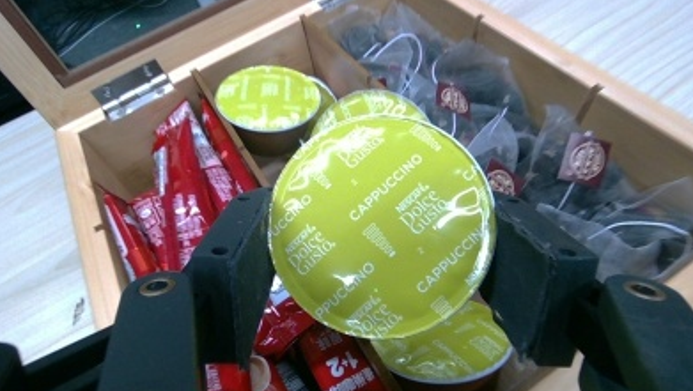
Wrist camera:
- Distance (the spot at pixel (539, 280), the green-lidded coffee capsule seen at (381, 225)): 3.1 cm
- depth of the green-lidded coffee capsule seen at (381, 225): 8.1 cm
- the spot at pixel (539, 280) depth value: 7.0 cm
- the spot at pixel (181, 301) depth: 6.0 cm
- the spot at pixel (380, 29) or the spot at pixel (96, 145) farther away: the spot at pixel (380, 29)
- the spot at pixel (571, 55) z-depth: 16.8 cm
